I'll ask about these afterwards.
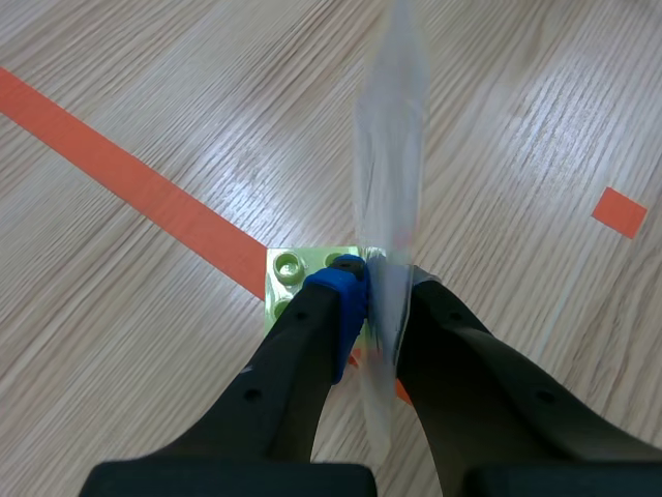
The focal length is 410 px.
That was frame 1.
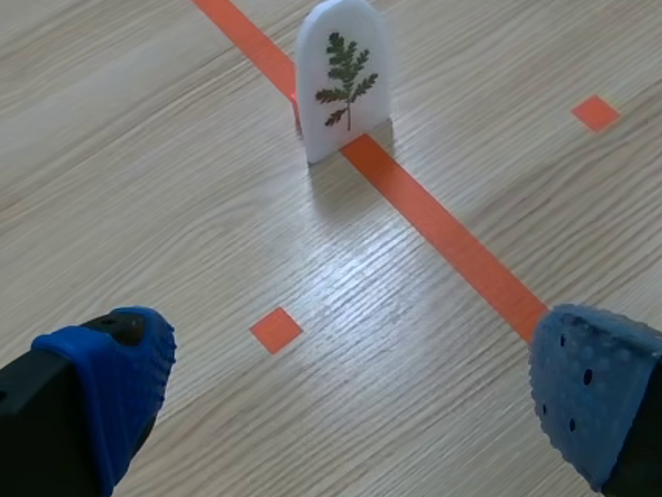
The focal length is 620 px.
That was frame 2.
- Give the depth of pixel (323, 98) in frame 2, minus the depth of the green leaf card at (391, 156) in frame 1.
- 130mm
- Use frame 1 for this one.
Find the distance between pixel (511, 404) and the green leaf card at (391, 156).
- 145mm
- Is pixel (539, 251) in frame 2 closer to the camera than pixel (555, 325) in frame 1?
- no
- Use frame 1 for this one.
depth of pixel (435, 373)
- 97mm
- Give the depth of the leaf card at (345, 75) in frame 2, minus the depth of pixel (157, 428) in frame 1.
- 159mm
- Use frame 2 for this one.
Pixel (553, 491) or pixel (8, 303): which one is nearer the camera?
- pixel (553, 491)
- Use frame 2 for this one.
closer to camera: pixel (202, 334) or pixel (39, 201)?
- pixel (202, 334)
